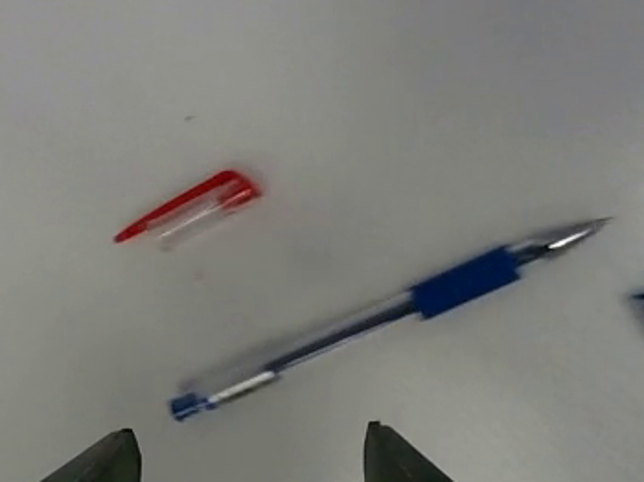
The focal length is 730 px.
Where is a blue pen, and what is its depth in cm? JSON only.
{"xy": [490, 271], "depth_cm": 19.6}
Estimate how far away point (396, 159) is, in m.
0.203
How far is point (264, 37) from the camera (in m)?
0.209
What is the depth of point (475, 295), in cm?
19.8
